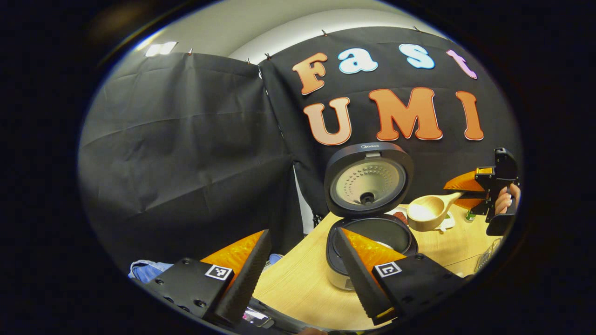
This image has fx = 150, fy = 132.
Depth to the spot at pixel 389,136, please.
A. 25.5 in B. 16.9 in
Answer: A
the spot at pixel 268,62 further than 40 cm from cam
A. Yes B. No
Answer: A
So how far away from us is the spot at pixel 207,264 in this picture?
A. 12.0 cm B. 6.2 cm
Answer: B
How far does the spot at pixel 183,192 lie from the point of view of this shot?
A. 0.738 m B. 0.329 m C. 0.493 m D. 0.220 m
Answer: C
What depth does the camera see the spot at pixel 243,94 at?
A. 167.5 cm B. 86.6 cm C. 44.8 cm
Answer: B
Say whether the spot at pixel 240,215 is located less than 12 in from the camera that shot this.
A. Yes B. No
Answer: B
